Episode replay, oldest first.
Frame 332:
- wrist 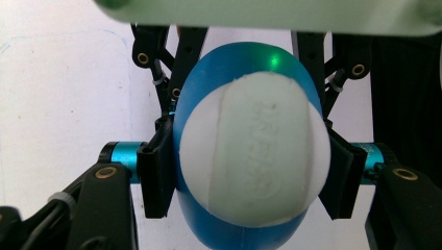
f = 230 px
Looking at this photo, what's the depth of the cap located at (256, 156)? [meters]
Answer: About 0.06 metres
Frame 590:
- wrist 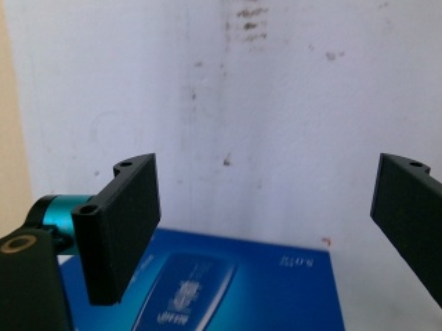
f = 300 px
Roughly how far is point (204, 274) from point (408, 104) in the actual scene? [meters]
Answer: About 0.24 metres
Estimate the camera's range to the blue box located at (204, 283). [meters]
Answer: About 0.26 metres
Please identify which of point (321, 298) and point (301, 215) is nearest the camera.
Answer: Point (321, 298)
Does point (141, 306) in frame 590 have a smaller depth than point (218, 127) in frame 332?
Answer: Nope
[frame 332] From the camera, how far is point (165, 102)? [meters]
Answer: About 0.16 metres
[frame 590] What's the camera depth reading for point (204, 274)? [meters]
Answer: About 0.27 metres
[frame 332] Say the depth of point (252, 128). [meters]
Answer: About 0.06 metres
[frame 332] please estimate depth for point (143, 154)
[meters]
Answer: About 0.07 metres
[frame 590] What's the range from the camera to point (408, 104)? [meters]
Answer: About 0.26 metres
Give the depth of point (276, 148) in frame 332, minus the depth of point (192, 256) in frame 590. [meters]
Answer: -0.23 metres
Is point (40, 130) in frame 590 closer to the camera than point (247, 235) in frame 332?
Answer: Nope
